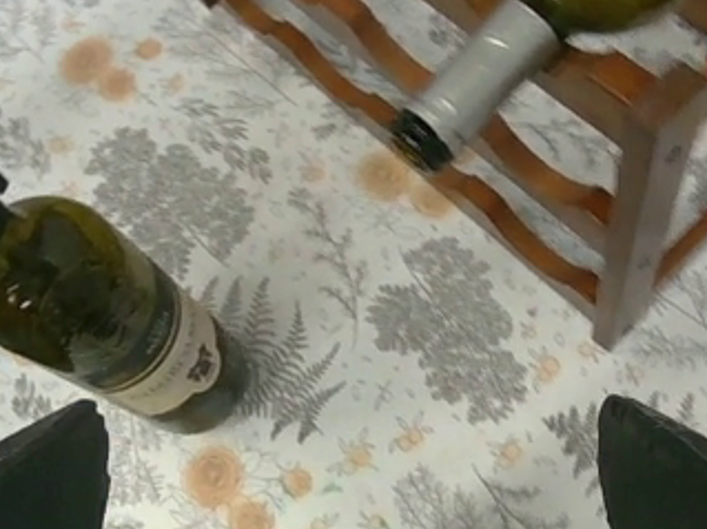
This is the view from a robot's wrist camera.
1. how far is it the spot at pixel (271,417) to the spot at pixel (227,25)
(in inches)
12.7 inches
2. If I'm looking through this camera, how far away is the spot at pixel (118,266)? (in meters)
0.386 meters
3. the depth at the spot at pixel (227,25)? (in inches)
27.6 inches
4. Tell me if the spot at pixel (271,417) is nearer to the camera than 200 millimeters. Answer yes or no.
No
